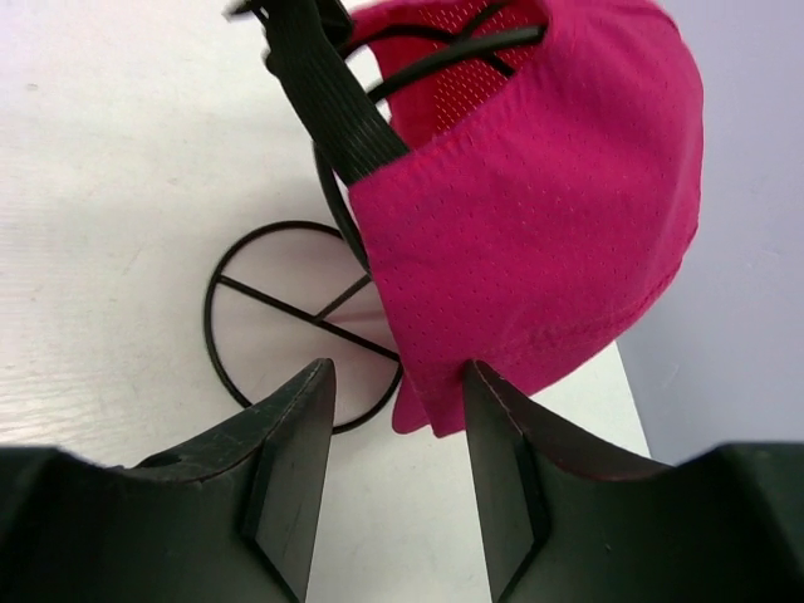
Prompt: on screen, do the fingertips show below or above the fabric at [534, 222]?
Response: below

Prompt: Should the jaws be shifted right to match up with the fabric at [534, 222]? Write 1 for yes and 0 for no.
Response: 1

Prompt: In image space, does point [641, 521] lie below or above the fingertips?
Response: below

